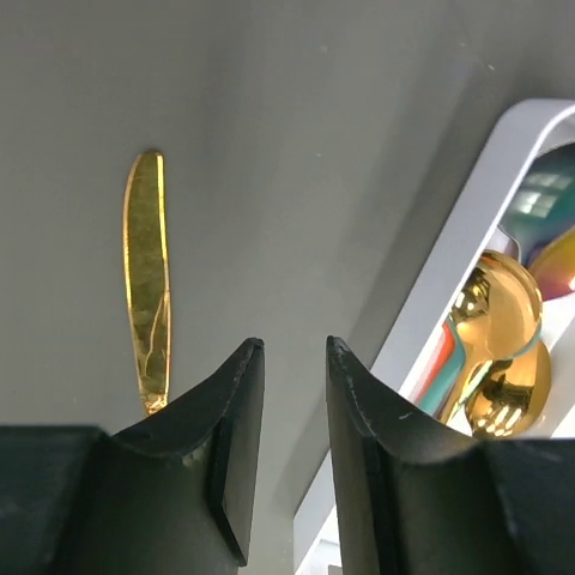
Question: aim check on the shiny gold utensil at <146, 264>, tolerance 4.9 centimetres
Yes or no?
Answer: No.

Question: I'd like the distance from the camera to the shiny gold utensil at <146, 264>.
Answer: Somewhere near 20.9 centimetres.

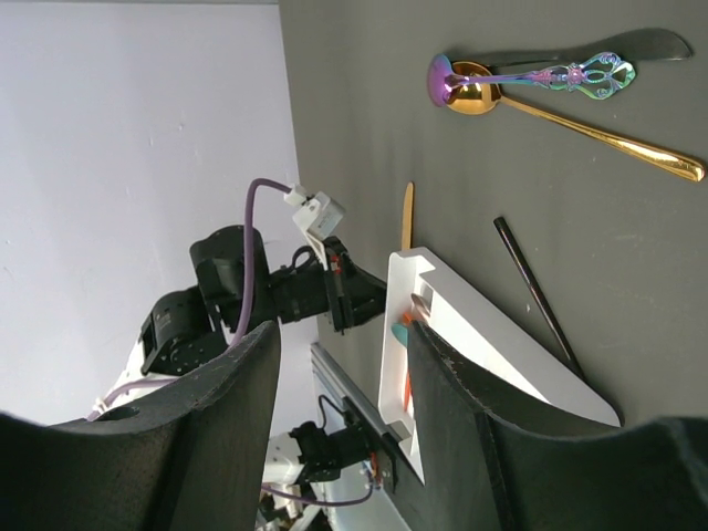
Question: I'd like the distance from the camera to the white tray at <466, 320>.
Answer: Somewhere near 37.1 centimetres.

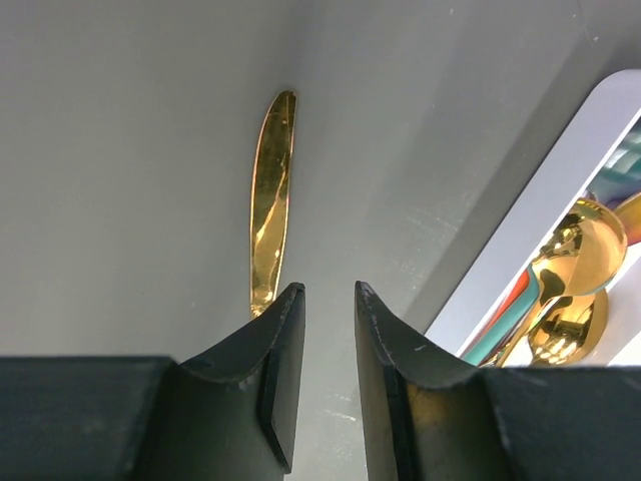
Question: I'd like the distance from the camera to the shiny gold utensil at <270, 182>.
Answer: Somewhere near 20.2 centimetres.

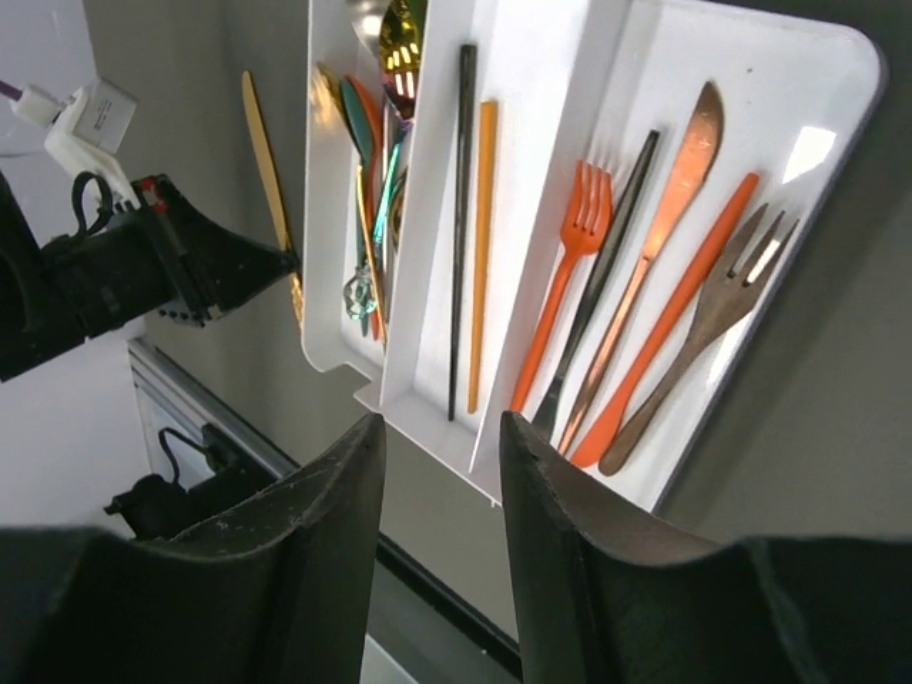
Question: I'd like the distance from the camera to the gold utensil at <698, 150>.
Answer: Somewhere near 22.9 centimetres.

